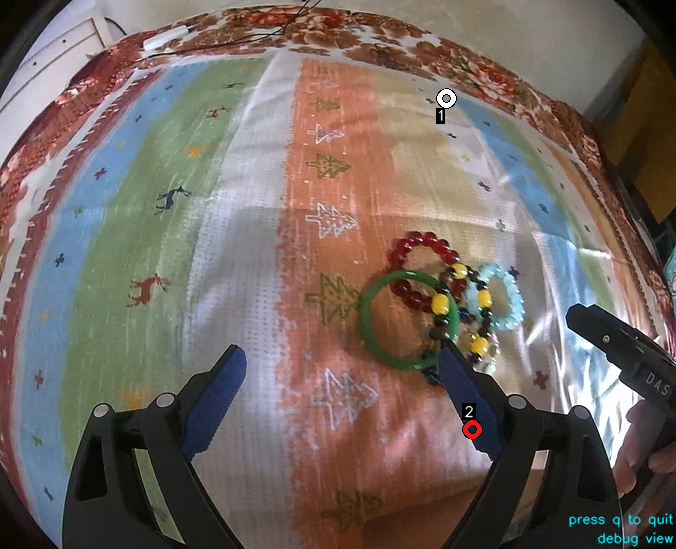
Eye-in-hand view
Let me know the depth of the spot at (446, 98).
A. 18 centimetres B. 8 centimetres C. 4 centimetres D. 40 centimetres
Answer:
D
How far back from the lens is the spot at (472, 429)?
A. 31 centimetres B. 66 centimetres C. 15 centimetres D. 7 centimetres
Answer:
D
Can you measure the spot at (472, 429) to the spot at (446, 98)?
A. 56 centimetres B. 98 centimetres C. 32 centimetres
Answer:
A
